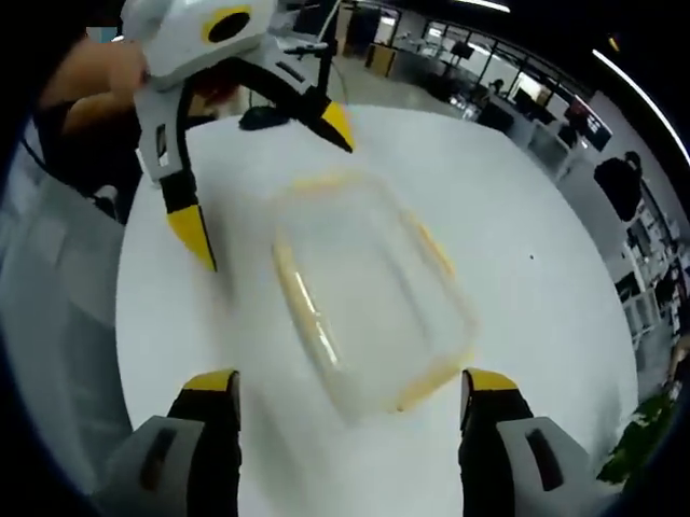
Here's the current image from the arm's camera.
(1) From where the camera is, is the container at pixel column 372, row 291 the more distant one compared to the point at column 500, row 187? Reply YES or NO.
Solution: NO
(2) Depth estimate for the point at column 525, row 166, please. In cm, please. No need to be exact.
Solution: 55 centimeters
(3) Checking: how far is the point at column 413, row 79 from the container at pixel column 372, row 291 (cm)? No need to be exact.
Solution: 509 centimeters
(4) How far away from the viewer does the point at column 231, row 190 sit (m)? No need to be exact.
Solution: 0.26 meters
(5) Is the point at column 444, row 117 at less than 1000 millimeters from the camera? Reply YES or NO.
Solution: YES
